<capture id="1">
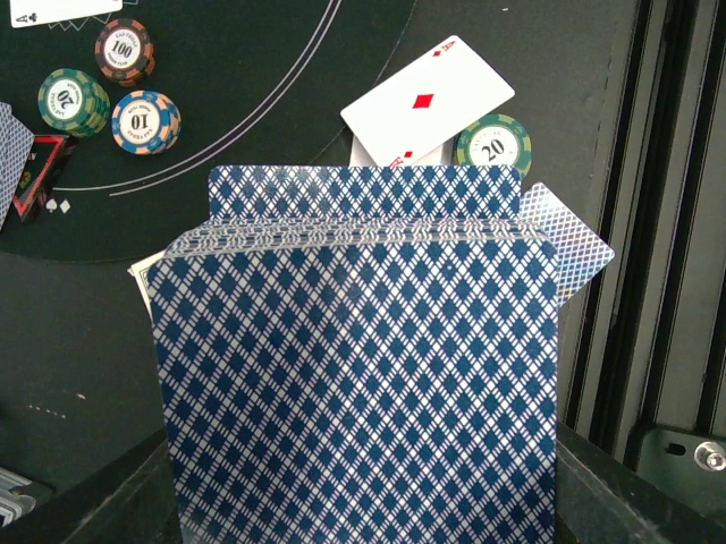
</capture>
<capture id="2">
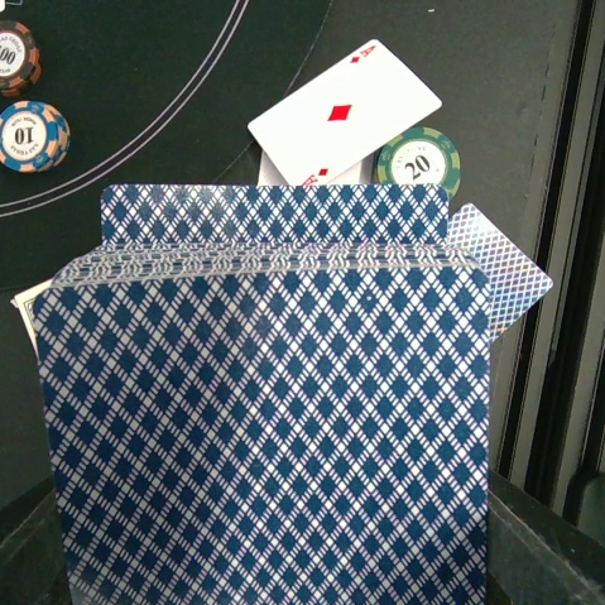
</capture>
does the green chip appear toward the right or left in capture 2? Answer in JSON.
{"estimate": "right"}

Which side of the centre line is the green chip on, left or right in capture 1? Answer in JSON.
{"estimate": "right"}

